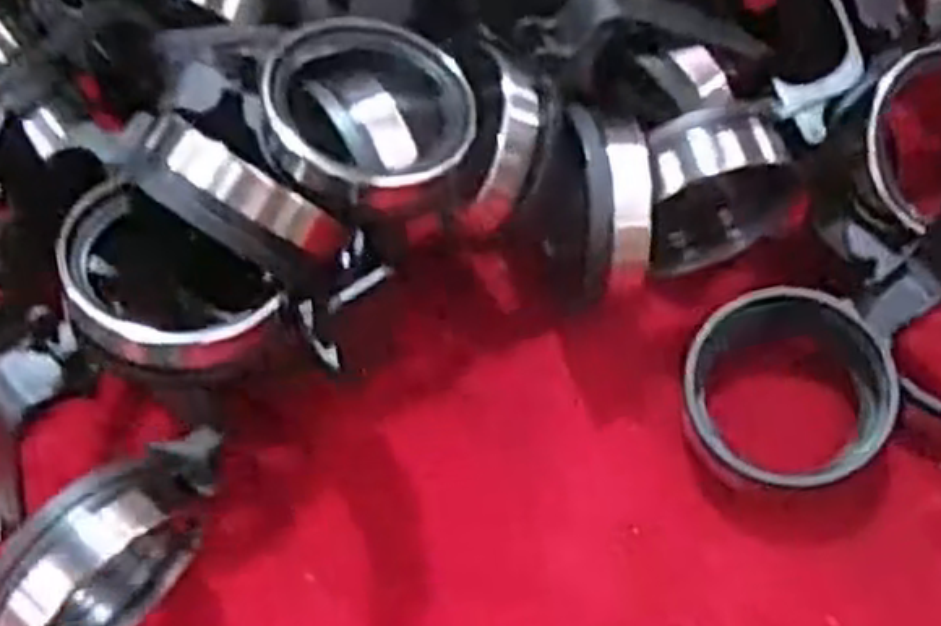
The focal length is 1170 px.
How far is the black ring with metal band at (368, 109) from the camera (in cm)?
39.1
